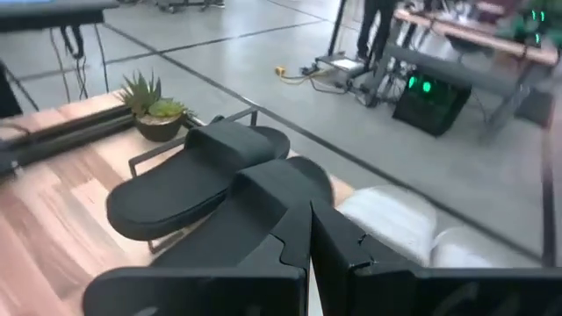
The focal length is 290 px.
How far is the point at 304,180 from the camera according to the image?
307mm

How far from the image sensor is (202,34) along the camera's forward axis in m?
3.68

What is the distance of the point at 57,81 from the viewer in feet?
7.42

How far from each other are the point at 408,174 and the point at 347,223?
2.22 meters

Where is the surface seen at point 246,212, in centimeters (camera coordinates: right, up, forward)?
(-3.7, -5.6, 29.6)

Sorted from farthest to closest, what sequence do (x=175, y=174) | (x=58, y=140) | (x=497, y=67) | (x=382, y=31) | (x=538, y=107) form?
(x=538, y=107)
(x=382, y=31)
(x=497, y=67)
(x=58, y=140)
(x=175, y=174)

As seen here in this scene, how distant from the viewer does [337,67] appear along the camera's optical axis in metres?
3.19

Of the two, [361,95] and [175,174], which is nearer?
[175,174]

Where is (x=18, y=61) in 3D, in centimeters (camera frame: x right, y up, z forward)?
(-224.5, 83.8, 240.5)

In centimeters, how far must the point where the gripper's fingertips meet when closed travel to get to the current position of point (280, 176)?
18.4

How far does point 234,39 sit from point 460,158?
119.07 inches

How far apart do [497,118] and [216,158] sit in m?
2.89

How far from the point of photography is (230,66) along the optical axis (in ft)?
10.22

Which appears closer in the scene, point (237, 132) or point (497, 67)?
point (237, 132)

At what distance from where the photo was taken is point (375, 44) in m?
3.08

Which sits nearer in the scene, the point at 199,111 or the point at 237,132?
the point at 237,132

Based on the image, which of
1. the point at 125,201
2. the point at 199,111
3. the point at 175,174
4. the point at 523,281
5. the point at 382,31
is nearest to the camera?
the point at 523,281

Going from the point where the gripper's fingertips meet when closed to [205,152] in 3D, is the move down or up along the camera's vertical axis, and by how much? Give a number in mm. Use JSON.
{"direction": "up", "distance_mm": 27}

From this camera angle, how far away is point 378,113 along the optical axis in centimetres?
279.2

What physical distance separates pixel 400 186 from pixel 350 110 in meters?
1.03

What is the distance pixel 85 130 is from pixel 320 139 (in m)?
1.83

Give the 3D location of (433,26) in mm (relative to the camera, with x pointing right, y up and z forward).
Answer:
(1303, 1142, 2430)

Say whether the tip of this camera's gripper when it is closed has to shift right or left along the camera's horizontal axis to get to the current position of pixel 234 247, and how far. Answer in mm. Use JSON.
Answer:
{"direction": "left", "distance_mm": 55}

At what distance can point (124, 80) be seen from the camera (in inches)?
98.50

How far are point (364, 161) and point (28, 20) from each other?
1942mm

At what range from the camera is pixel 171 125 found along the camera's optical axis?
60.2 centimetres

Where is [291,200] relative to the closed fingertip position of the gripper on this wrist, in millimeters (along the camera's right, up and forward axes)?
(-1, -21, 164)
